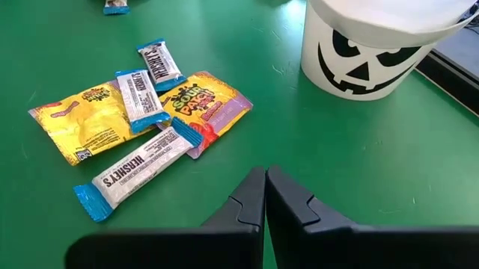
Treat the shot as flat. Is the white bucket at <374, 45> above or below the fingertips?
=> Above.
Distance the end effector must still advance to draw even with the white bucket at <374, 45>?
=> About 11.2 centimetres.
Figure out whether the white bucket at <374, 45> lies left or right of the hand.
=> Right.
